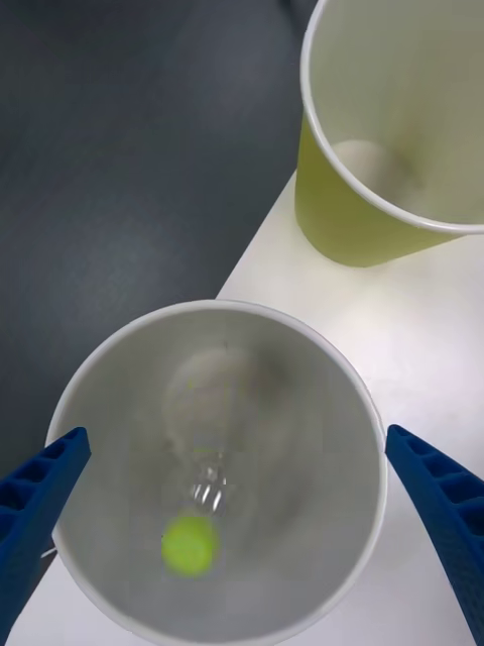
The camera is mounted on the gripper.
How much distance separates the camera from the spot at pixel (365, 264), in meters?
0.45m
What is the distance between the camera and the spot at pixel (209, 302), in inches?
9in
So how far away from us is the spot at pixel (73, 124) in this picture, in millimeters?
514mm
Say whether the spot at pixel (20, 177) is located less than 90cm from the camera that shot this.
yep
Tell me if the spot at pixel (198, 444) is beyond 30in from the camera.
nope
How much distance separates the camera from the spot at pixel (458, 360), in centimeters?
47cm
